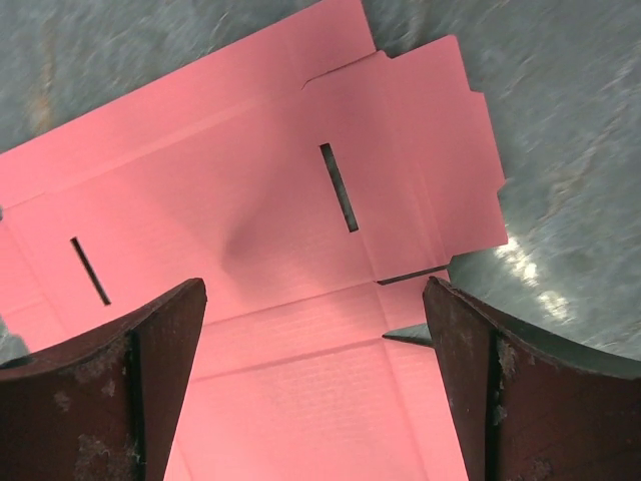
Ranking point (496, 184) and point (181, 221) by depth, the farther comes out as point (181, 221).
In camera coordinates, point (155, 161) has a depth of 16 cm.
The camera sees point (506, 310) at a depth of 15 cm.
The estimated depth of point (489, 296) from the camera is 15 cm.
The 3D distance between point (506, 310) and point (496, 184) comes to 5 cm.
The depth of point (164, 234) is 17 cm.
